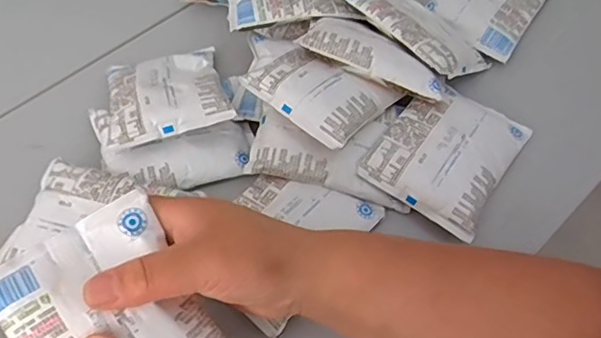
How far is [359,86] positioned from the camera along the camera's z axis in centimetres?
43.0

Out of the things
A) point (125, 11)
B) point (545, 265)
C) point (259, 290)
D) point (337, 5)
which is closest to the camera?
point (259, 290)

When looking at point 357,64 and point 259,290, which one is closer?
point 259,290

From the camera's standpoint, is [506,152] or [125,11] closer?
[506,152]

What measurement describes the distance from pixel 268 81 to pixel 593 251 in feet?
5.57

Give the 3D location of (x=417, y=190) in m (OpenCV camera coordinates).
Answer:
(0.087, 0.016, 0.406)

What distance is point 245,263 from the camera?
28.2cm

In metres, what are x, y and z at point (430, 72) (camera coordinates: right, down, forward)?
(0.105, -0.078, 0.437)

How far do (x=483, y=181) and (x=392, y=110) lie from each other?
9.5 cm

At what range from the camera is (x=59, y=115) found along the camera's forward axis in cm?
48.0

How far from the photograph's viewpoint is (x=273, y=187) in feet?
1.35

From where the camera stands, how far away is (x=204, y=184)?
1.416 ft

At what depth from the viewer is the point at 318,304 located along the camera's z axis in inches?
12.20

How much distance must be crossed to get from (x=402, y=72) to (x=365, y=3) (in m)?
0.08

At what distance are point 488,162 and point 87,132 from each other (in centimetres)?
33.0

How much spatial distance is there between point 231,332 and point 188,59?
0.25 m

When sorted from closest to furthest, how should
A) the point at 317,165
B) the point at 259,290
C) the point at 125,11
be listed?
the point at 259,290
the point at 317,165
the point at 125,11

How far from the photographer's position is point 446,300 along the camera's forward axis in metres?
0.31

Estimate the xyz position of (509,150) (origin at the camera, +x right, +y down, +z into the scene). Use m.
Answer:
(0.168, -0.015, 0.437)

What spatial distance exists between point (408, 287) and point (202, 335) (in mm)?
119

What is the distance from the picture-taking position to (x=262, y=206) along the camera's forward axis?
1.331 feet

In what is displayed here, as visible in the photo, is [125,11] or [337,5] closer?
[337,5]

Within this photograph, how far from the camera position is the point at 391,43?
0.45 m
